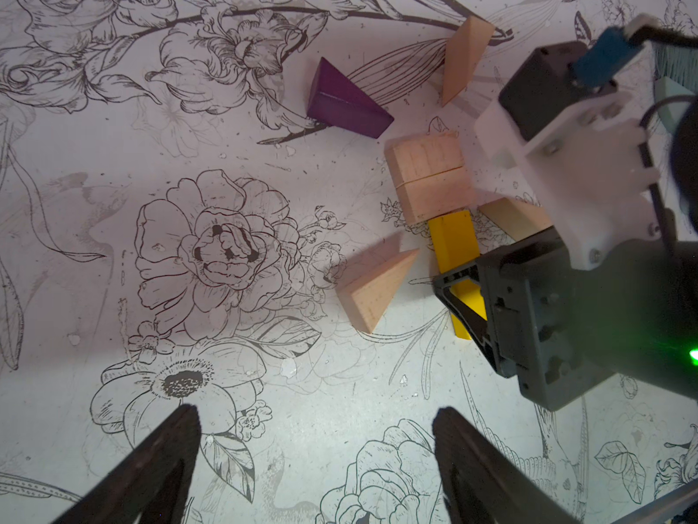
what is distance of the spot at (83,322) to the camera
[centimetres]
It's about 15.7 centimetres away.

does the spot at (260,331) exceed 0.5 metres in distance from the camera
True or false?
False.

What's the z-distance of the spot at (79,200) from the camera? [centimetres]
Somewhere near 16.1 centimetres.

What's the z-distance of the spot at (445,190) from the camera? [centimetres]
Looks like 23.9 centimetres.

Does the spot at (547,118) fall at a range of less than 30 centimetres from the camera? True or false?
True.

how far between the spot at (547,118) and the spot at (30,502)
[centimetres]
About 31.7 centimetres.

